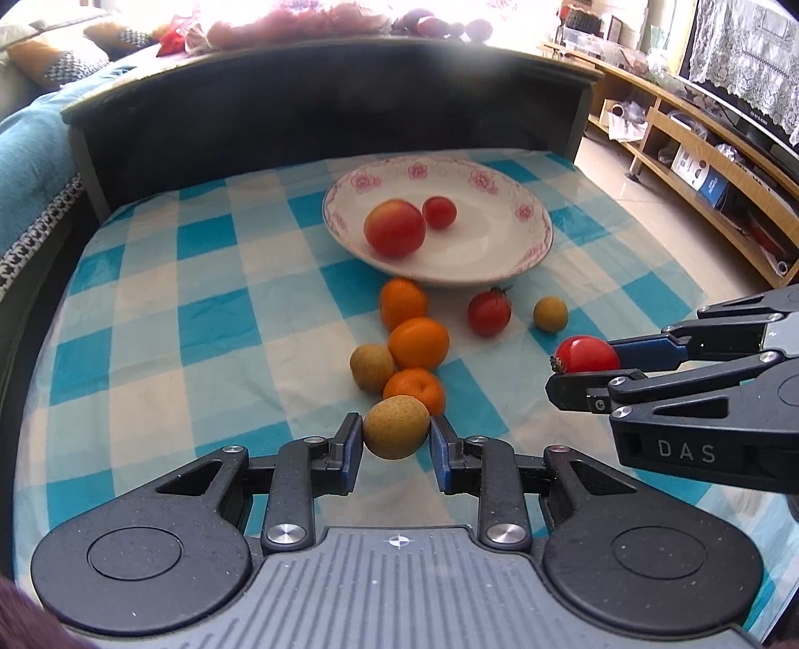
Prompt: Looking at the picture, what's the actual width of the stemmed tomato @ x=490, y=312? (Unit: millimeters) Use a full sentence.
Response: Edge to edge, the stemmed tomato @ x=490, y=312 spans 32 mm.

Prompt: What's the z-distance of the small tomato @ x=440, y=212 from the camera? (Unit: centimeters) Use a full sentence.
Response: The distance between the lens and the small tomato @ x=440, y=212 is 28.8 cm.

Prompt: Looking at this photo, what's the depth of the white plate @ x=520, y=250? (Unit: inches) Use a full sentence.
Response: Relative to the camera, the white plate @ x=520, y=250 sits at a depth of 11.0 in.

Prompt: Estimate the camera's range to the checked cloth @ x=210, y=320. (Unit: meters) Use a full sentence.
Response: Seen from the camera, the checked cloth @ x=210, y=320 lies at a depth of 0.232 m.

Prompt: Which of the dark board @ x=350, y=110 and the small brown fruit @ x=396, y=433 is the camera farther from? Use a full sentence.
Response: As for the dark board @ x=350, y=110 and the small brown fruit @ x=396, y=433, the farther away is the dark board.

